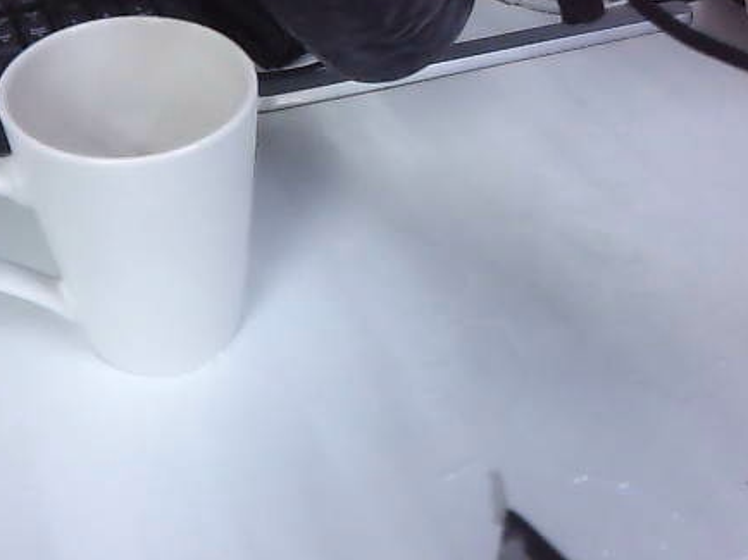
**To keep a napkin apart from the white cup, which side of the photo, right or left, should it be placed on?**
right

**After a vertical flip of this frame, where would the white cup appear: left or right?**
left

